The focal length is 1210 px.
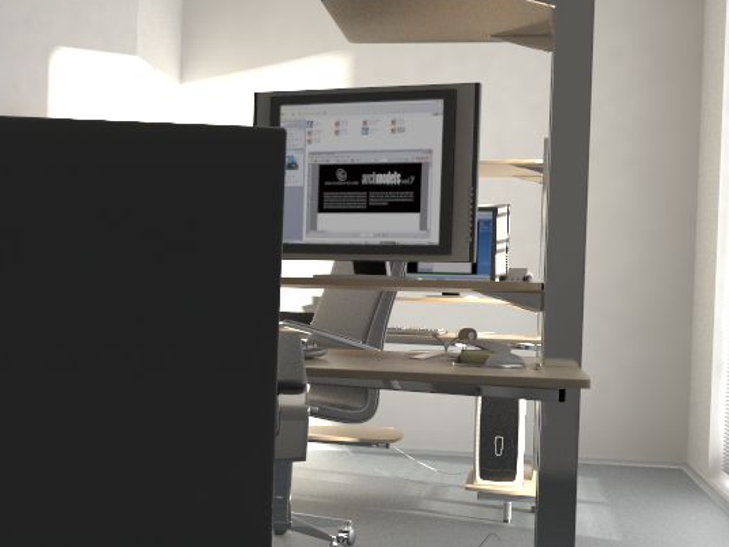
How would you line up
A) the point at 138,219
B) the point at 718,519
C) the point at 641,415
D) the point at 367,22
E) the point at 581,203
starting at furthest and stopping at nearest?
the point at 641,415
the point at 718,519
the point at 367,22
the point at 581,203
the point at 138,219

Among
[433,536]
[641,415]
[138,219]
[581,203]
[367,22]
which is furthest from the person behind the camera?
[641,415]

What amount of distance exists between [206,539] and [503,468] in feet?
11.1

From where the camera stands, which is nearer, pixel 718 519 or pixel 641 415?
pixel 718 519

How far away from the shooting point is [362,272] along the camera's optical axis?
2.72m

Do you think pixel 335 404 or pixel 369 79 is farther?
pixel 369 79

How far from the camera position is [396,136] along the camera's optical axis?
8.52ft

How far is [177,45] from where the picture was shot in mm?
7175

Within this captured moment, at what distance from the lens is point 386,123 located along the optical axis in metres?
2.60

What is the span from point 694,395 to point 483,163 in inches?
87.9

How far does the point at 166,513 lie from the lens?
1528mm

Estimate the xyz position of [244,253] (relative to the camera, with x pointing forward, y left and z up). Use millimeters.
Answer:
(1492, 149, 24)

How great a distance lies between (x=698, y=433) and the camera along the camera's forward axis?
6.37 m

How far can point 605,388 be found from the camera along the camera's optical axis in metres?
6.84

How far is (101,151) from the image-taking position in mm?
1444

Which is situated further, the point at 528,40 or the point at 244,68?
the point at 244,68

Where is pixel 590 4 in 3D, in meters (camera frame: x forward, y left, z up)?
(2.29, -0.42, 0.50)

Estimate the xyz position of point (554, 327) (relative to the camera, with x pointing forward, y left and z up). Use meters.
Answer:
(2.28, -0.36, -0.10)

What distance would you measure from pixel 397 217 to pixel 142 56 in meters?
4.28

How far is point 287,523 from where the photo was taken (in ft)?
5.85

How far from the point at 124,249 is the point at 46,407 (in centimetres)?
23

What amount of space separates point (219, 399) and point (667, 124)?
572 centimetres

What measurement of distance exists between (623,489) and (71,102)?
3.33 metres
